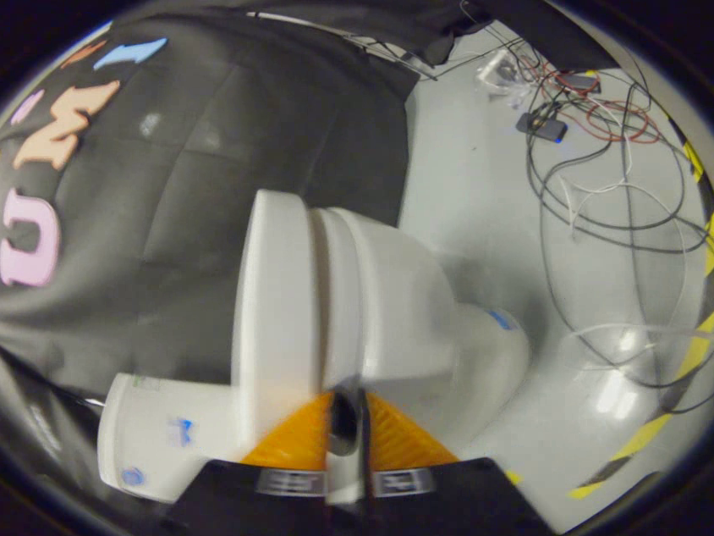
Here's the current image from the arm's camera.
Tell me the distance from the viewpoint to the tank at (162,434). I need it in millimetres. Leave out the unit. 293
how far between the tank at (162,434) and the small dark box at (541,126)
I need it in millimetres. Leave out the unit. 949
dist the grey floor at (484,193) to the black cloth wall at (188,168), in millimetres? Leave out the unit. 664
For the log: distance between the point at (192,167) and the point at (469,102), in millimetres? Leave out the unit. 765
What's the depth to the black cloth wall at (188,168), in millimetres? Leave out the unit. 512
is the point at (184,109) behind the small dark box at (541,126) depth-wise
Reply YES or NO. YES
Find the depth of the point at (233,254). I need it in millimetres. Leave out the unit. 601
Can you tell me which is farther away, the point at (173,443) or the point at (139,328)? point at (139,328)
